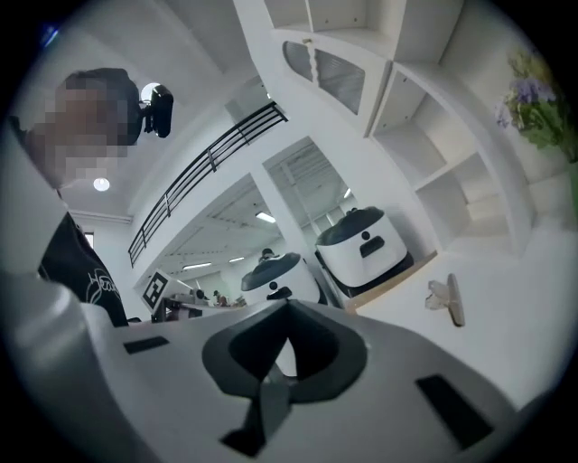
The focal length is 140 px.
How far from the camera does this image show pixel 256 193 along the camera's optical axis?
9.361 ft

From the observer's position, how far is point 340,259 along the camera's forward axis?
0.792 metres

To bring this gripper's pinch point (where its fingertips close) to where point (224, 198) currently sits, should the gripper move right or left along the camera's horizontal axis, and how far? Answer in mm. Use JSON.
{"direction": "left", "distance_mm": 1077}

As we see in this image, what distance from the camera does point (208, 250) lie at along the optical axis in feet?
13.712

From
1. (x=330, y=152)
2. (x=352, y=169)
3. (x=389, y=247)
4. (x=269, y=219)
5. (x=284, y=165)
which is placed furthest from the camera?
(x=269, y=219)

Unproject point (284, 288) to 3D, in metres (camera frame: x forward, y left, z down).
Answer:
(0.835, 0.037, 0.354)

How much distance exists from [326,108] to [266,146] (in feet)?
3.728

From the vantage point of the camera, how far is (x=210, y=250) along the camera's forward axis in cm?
421.6

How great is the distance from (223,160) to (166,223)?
5.633 feet

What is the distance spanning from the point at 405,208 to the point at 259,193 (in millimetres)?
2680

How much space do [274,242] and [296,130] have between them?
15.405 ft

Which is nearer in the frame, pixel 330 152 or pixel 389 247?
pixel 389 247

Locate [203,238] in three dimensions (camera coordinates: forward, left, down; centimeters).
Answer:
(328.9, 233.3, 15.0)

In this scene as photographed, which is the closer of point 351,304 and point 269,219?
point 351,304

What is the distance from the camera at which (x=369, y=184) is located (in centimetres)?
105.1

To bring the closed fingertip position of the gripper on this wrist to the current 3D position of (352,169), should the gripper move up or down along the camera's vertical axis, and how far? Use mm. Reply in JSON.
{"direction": "up", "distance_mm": 669}

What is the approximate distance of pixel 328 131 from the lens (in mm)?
1163

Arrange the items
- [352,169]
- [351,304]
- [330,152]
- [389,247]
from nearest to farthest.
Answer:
[351,304], [389,247], [352,169], [330,152]

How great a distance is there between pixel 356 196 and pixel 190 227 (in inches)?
108.46

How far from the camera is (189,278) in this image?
5049 millimetres

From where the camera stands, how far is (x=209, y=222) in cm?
264.1

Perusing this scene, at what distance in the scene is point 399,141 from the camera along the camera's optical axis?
365 millimetres

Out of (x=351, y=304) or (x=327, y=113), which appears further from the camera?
(x=327, y=113)

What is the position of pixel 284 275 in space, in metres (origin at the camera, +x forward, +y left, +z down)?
(0.856, 0.037, 0.276)

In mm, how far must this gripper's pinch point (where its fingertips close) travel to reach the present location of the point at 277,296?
802

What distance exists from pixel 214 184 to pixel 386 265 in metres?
2.400

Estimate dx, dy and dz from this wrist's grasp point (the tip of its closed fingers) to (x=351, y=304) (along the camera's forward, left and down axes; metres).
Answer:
(0.463, -0.296, 0.286)
